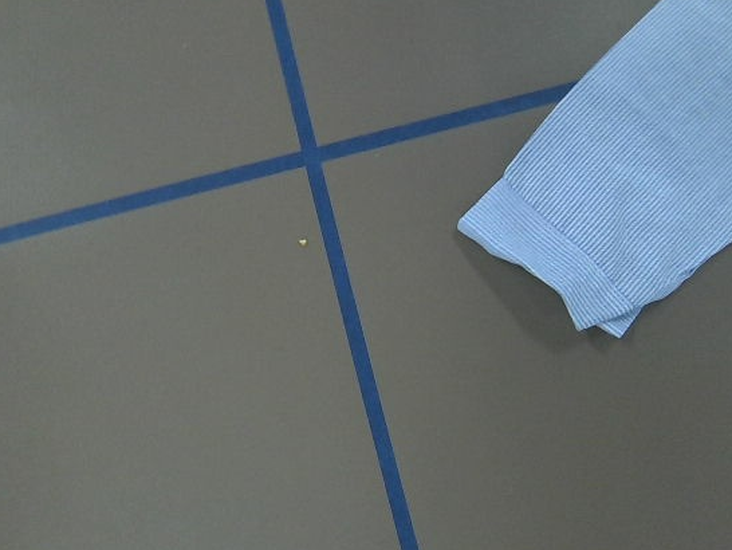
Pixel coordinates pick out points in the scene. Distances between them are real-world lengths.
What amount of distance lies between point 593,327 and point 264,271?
0.662 feet

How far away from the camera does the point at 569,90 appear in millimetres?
392

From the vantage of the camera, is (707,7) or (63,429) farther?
(707,7)

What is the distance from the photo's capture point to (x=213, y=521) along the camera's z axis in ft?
1.199

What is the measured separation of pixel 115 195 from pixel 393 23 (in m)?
0.202

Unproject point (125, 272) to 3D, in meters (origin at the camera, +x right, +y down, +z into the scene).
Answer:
(-0.147, -0.001, 0.377)

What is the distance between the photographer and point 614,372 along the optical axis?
0.377 meters

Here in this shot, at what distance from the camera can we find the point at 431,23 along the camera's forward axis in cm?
39.3

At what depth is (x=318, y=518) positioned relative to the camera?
0.366 m

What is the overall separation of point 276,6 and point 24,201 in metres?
0.198

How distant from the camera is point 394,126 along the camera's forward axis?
0.387 metres

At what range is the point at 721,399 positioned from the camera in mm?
376

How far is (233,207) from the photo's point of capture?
1.252 ft

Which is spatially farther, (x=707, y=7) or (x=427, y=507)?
(x=707, y=7)

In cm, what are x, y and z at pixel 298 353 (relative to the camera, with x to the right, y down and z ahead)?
(-4.1, 4.7, 37.5)

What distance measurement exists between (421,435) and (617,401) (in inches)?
4.69

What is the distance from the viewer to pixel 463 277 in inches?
15.01

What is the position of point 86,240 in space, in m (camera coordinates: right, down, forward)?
(-0.171, -0.021, 0.379)

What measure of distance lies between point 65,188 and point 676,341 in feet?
1.260

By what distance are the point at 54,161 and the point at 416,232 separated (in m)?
0.228
